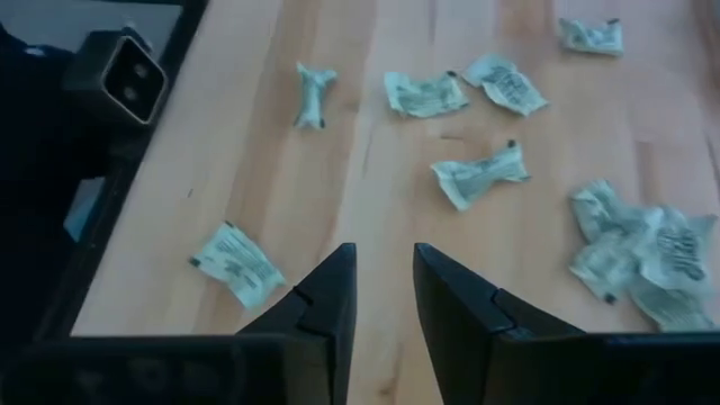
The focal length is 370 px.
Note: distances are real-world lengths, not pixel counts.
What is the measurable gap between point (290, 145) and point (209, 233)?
0.247 feet

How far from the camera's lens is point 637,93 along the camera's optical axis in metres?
0.24

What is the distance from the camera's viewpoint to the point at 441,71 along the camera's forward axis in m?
0.26

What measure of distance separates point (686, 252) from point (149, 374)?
0.813ft

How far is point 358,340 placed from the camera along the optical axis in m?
0.20

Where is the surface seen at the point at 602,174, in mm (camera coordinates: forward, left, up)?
(220, -149, 16)

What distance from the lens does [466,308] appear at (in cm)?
6.6

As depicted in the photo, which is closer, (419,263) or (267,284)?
(419,263)

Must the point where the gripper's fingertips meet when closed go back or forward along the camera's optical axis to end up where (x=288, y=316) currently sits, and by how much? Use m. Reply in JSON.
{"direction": "back", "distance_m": 0.045}

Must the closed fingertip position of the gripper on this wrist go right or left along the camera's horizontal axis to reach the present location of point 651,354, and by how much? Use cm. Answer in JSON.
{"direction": "right", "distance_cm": 1.7}

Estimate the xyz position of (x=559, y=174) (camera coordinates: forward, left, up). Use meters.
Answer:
(0.222, -0.124, 0.016)

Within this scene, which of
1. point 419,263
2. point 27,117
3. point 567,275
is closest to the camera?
point 419,263

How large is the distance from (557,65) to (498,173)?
10.4 cm

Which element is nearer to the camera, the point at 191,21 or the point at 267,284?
the point at 267,284

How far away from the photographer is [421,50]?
26.6 cm

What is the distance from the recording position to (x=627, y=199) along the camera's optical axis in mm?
214

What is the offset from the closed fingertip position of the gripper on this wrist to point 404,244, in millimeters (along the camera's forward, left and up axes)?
(103, -17, -6)

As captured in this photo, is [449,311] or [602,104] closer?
[449,311]

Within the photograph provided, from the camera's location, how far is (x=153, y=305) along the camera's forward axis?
0.21m

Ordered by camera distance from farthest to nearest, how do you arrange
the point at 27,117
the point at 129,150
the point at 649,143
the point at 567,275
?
the point at 27,117, the point at 129,150, the point at 649,143, the point at 567,275

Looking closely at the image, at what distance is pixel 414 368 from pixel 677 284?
0.14 m

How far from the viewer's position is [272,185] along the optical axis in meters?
0.23

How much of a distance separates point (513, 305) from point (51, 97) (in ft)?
1.14

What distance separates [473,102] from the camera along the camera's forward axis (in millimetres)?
246

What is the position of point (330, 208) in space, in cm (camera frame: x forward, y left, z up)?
(22.4, 1.6, -0.4)

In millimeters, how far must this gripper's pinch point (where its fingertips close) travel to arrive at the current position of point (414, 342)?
102

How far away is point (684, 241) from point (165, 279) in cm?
28.9
